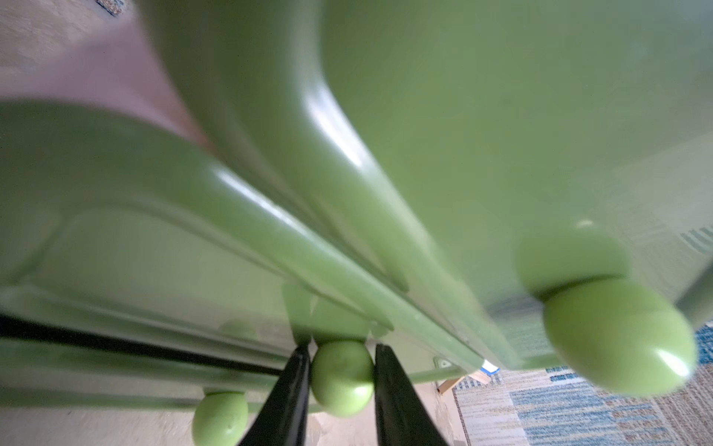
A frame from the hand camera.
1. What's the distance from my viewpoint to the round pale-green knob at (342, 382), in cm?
8.4 centimetres
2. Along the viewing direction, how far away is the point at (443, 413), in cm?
43.0 centimetres
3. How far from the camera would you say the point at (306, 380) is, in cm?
7.7 centimetres
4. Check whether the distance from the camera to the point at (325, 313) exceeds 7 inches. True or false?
false
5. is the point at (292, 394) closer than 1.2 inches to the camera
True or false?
false
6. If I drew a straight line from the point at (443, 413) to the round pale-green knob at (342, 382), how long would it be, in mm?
469 millimetres
